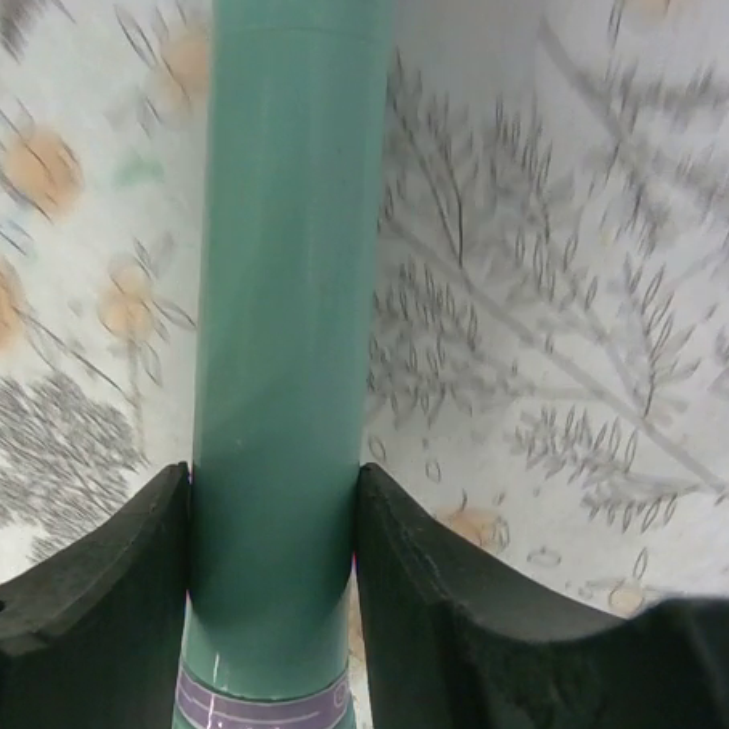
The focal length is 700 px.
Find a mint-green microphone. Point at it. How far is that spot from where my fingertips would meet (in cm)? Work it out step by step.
Where the fingertips would meet: at (272, 479), depth ≈ 14.9 cm
Mint-green microphone: at (301, 48), depth ≈ 11.6 cm
Ahead = object depth - fingertip depth = 11.6 - 14.9 = -3.3 cm
Right of the fingertips ≈ 0.5 cm
Down from the fingertips ≈ -7.6 cm
Distance = sqrt(ahead^2 + right^2 + down^2) = sqrt((-3.3)^2 + 0.5^2 + (-7.6)^2) = 8.3 cm
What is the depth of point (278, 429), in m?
0.12
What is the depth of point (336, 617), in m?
0.13
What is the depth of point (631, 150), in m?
0.14
